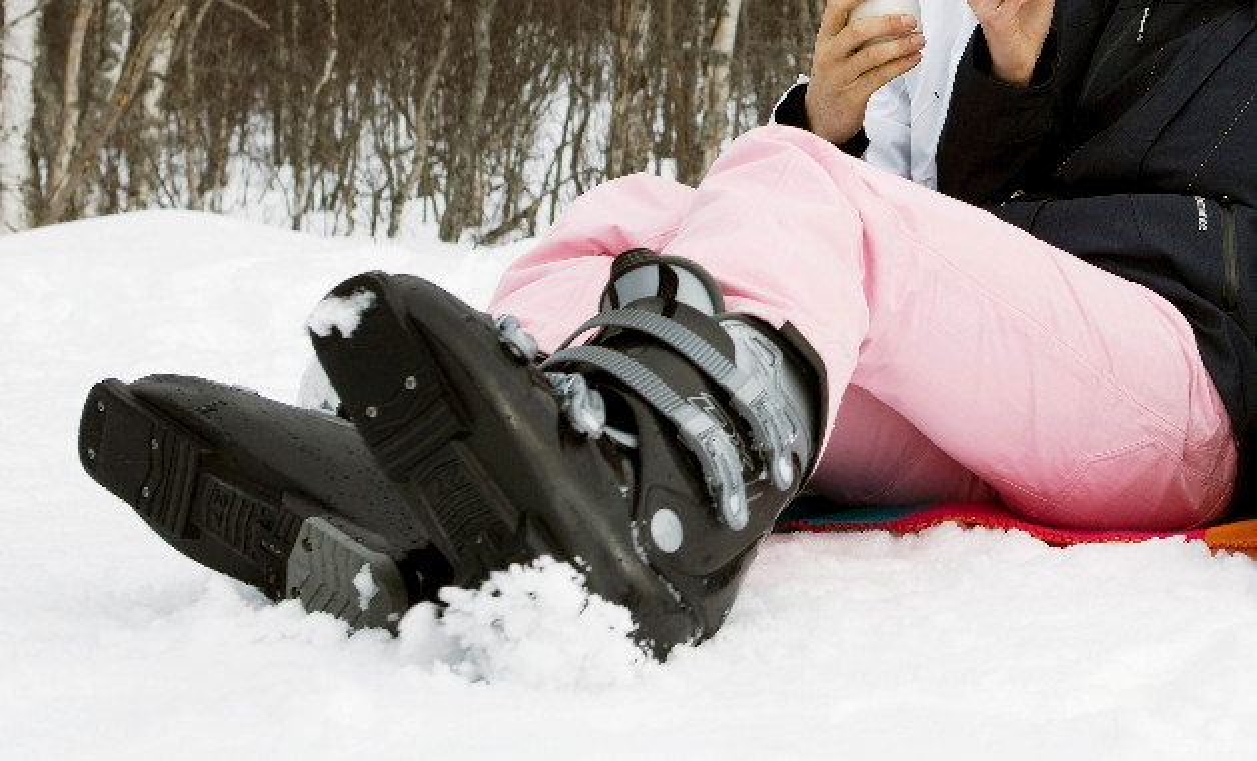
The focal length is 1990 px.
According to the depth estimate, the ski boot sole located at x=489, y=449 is 1160mm from the camera.
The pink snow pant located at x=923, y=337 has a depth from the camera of 1432mm.
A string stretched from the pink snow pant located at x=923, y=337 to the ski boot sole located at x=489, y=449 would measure 407mm.
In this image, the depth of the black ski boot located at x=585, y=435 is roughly 1187mm.
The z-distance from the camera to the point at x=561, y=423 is 1180mm.
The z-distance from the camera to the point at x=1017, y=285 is 1458mm.
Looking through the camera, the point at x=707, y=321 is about 1255mm away.
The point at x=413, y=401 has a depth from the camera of 1163mm.
